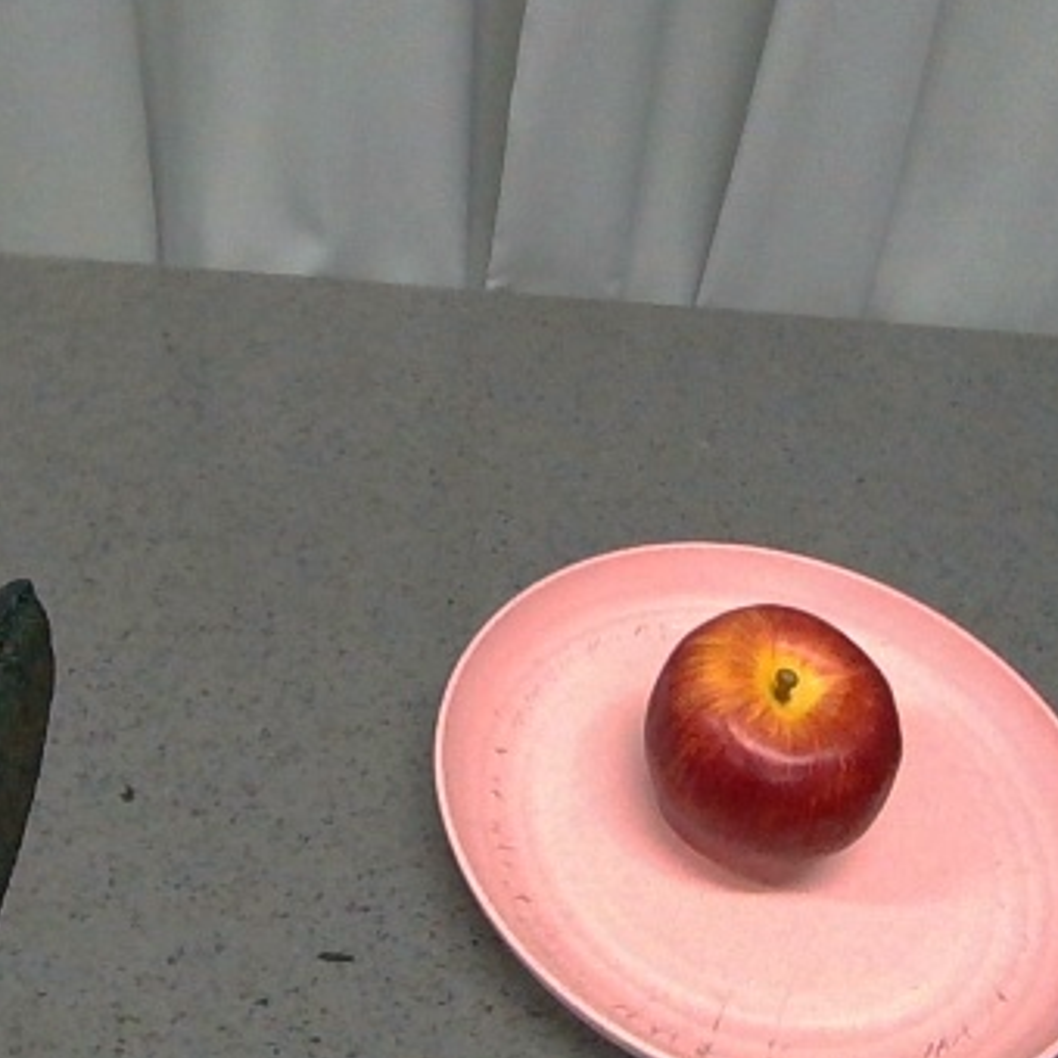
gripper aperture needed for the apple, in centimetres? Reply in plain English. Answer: Around 7.6 centimetres across.
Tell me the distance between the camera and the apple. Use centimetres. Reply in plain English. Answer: Approximately 37.7 centimetres.
